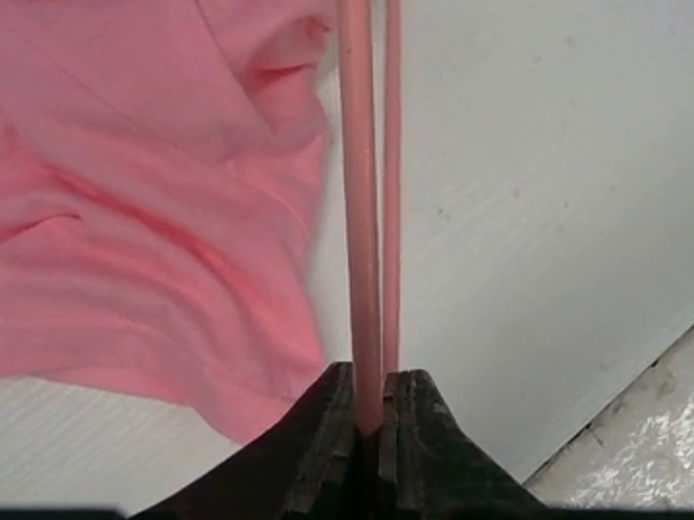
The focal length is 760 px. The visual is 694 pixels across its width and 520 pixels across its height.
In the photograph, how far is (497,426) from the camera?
1.086 feet

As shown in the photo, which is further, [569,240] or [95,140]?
[569,240]

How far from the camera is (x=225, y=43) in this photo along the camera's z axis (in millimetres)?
294

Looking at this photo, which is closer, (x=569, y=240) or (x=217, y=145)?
(x=217, y=145)

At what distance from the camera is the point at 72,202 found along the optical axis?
28.8 cm

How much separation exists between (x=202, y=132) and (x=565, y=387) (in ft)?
0.63

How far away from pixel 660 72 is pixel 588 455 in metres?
0.18

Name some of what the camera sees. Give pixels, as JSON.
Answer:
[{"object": "thin pink hanger", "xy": [356, 111]}]

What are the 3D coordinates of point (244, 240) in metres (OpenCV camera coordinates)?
(-0.040, -0.007, 0.301)

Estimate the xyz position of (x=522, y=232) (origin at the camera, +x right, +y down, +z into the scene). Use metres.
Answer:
(0.078, -0.012, 0.331)

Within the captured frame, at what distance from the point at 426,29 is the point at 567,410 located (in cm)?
18.0

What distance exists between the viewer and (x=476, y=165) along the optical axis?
0.33 metres

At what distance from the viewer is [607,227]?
0.34 meters

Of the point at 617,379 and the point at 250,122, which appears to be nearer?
the point at 250,122

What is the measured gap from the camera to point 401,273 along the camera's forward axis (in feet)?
1.05

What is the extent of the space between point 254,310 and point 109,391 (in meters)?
0.06

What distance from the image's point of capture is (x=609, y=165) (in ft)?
1.11

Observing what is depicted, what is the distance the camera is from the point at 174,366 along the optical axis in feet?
0.98
